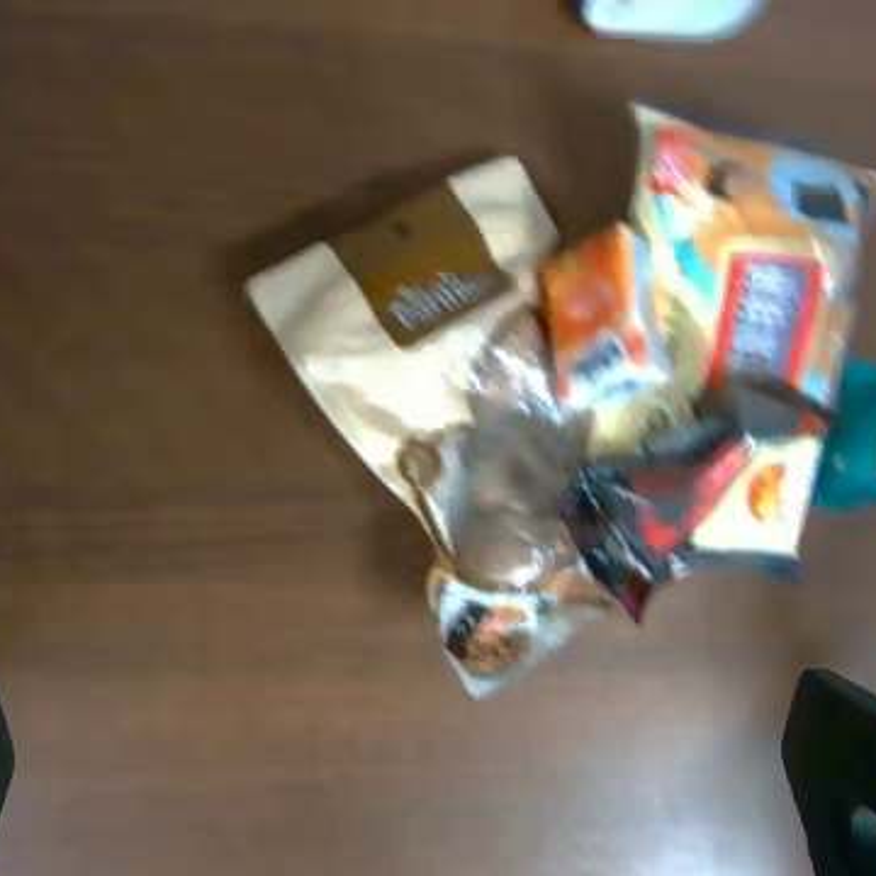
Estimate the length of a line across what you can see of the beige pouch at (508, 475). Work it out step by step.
Physical size ≈ 21.3 cm
Endpoints: (380, 218), (580, 619)
Size in the image = √((580 − 380)² + (619 − 218)²) = 448 px
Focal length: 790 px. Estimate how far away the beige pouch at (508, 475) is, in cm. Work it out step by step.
Depth = focal length × physical size / size in the image = 790 × 21.3 / 448 = 37.6 cm
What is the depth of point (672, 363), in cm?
39.2
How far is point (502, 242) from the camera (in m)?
0.39
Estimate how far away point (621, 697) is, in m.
0.41
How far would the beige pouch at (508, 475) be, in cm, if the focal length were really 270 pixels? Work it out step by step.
Depth = focal length × physical size / size in the image = 270 × 21.3 / 448 = 12.8 cm
